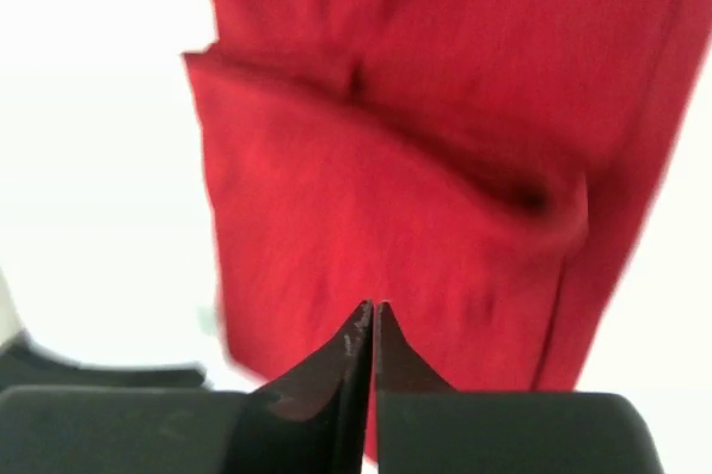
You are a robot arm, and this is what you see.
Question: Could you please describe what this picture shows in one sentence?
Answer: A piece of red fabric with a fold across it lies on a bright white surface, with a dark gripper at the bottom of the view.

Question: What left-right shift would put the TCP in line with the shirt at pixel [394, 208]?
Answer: 6 mm right

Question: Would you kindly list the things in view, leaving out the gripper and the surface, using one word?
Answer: Fabric

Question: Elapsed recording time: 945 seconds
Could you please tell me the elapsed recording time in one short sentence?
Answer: The elapsed recording time is 945 seconds.

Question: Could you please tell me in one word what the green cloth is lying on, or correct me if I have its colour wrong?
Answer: Red

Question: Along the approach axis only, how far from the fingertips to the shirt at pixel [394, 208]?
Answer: 87 mm

